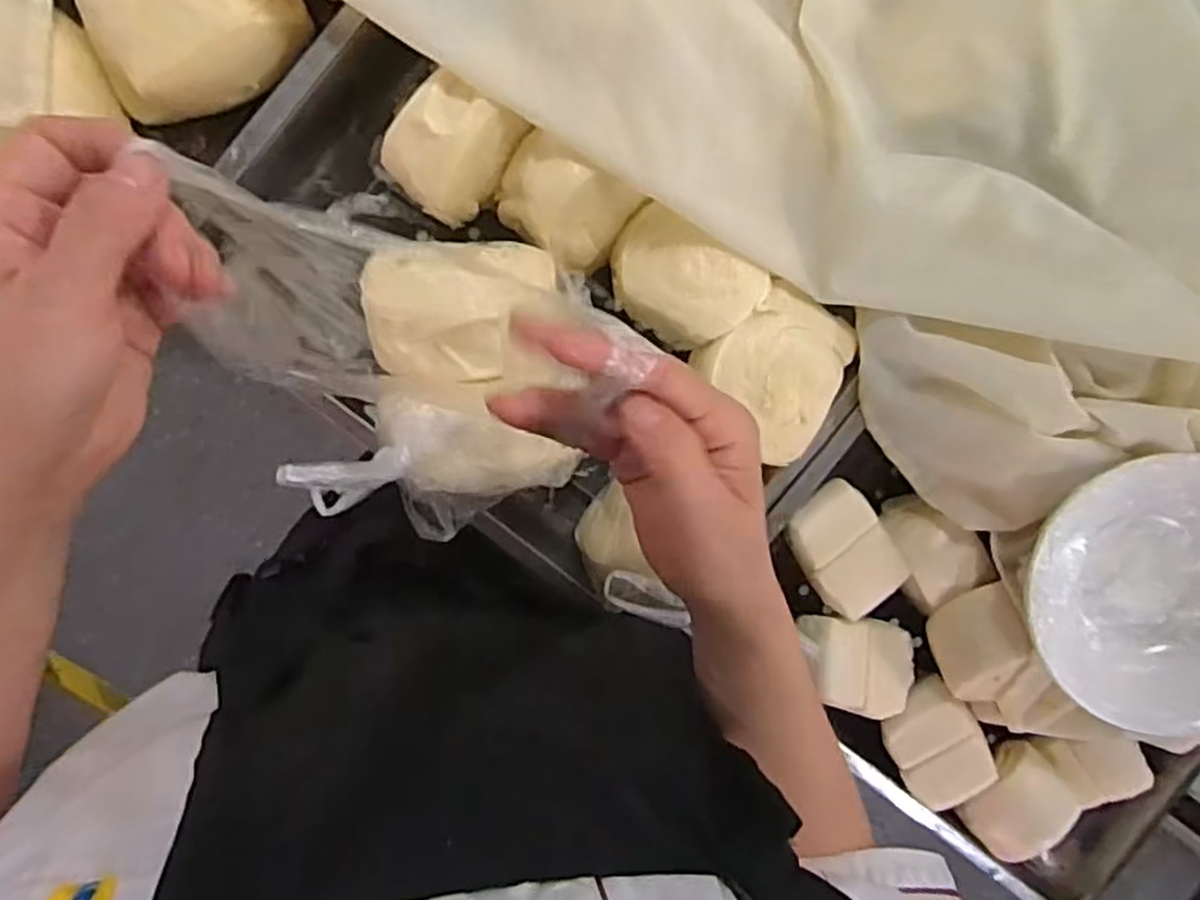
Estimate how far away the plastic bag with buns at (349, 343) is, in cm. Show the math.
Endpoints: (174, 198), (653, 347)
True size ~ 26.2 cm
Size in pixels = sqrt((653 - 174)**2 + (347 - 198)**2) = 502 px
Focal length ~ 770 px
Distance = focal length * true size / size in pixels = 770 * 26.2 / 502 = 40.2 cm
